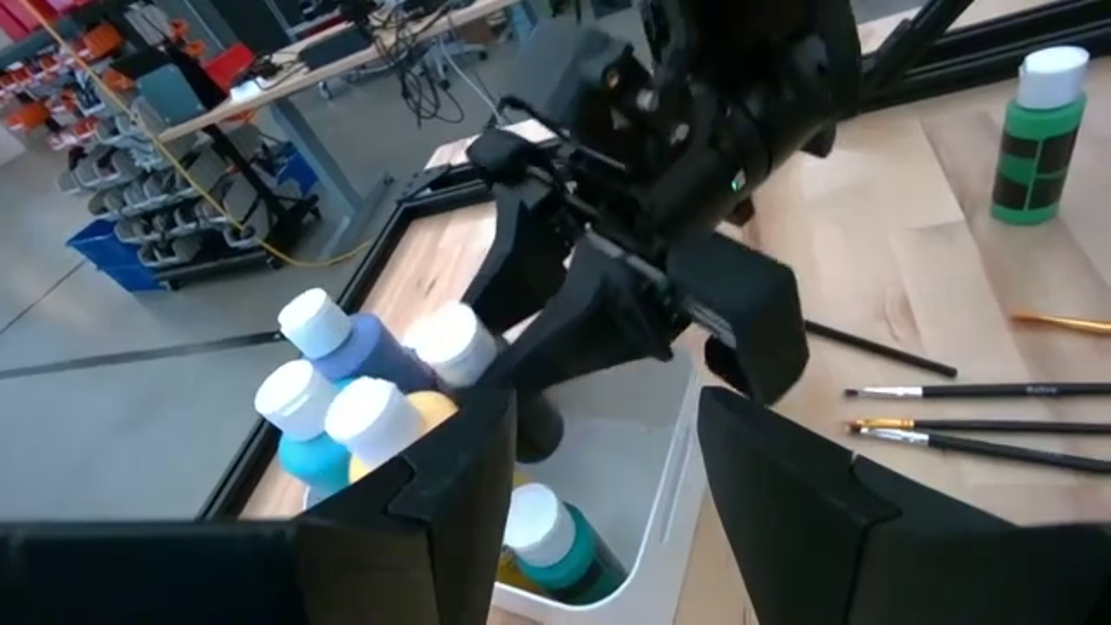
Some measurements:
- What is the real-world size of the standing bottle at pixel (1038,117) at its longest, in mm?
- Approximately 101 mm.
